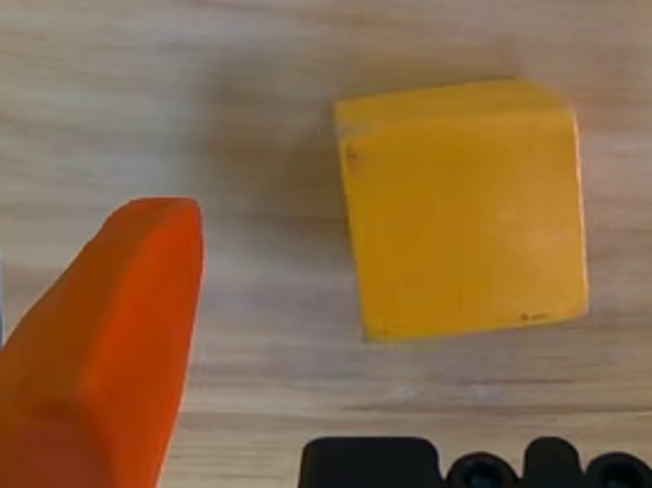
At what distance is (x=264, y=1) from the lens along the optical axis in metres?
0.188

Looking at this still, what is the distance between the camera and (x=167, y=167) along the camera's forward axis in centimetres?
19.9

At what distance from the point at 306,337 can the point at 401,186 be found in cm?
6.1

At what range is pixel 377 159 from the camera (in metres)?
0.159

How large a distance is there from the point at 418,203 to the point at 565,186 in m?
0.025

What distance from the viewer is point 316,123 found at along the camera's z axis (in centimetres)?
19.6

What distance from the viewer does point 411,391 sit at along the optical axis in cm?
21.6

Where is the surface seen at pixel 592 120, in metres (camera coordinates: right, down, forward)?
(0.056, -0.026, 0.196)

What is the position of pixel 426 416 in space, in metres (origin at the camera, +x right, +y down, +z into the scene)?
(0.023, 0.038, 0.217)

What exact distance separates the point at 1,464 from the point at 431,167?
86 millimetres

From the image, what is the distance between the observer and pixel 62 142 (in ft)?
0.647

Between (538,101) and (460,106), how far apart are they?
0.046 ft

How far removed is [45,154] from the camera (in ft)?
0.650

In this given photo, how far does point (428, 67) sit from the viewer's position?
0.632 feet

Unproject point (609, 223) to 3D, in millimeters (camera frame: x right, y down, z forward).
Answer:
(62, -5, 203)

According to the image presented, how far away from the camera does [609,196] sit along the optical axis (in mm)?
201
